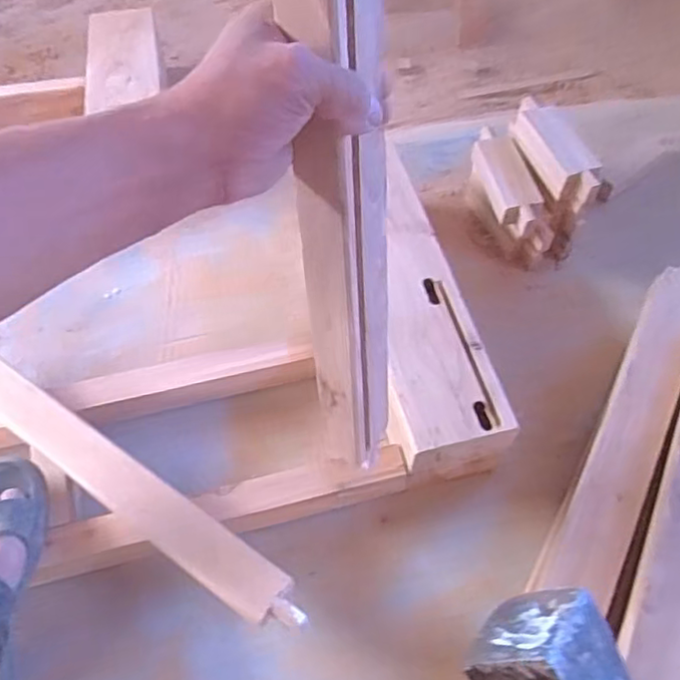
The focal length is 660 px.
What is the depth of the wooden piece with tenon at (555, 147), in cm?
89.2
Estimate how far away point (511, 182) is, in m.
0.887
